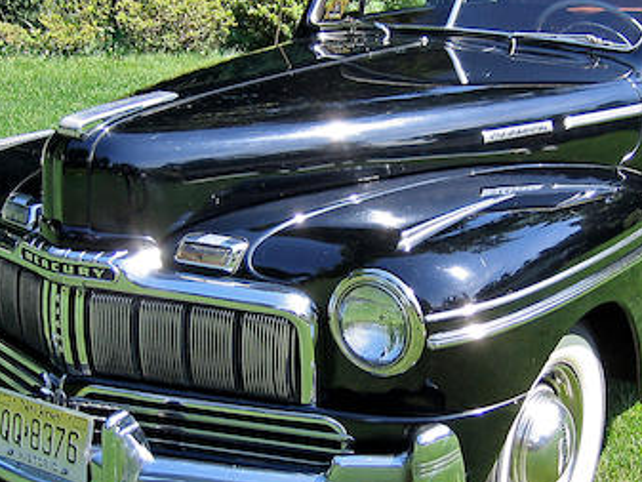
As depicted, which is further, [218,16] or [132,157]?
[218,16]

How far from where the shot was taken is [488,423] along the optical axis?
2.81 m

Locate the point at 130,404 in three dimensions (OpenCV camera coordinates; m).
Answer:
(-0.48, 0.41, 3.00)

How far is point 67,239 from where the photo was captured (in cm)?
316

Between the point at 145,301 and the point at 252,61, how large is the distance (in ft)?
4.75

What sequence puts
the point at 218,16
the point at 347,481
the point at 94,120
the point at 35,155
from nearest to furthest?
the point at 347,481, the point at 94,120, the point at 35,155, the point at 218,16

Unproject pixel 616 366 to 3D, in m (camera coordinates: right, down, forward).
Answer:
(0.89, 0.38, 3.50)

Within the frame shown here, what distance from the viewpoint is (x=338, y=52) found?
13.7 ft

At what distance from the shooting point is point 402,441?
276 cm

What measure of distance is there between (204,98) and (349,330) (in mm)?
1065

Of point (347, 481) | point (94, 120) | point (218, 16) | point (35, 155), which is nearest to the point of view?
point (347, 481)

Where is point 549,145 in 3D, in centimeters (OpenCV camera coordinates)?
(70, -29, 358)

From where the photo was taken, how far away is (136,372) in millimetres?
2988

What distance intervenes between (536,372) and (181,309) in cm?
90

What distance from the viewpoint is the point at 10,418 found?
3128 mm

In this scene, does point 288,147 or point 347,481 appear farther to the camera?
point 288,147

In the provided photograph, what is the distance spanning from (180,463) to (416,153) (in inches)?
44.7

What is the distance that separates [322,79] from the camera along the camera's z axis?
3733mm

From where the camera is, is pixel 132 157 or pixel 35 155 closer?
pixel 132 157

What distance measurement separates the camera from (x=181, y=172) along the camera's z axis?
310cm

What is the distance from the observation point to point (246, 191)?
317 cm

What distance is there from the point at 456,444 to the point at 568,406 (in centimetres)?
73

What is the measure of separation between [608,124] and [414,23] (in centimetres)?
95
